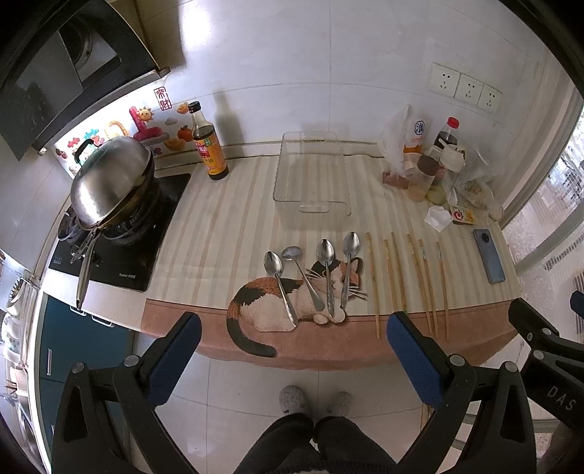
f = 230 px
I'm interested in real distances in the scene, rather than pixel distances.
how far is it point (240, 130) to point (227, 384)
Roughly is fine. Answer in a sentence.
Taking depth into account, point (240, 130) and point (227, 384) are 118 centimeters apart.
Of point (343, 373) and point (228, 224), which has the smaller depth? Answer in a sentence.
From the camera's viewpoint, the closer of point (343, 373) and point (228, 224) is point (228, 224).
Depth of point (231, 383) from the viewer? Roughly is fine. Tell me briefly.
The distance from the camera to point (231, 383) is 102 centimeters.
Looking at this photo, what's the depth of point (240, 130)? Roughly is fine. Tell me briefly.
From the lens, point (240, 130) is about 58 centimeters away.
Compared to point (200, 87), how much farther from the lens is point (227, 384)? Roughly is fine. Answer in a sentence.
The additional distance from the camera to point (227, 384), beyond point (200, 87), is 57 centimeters.
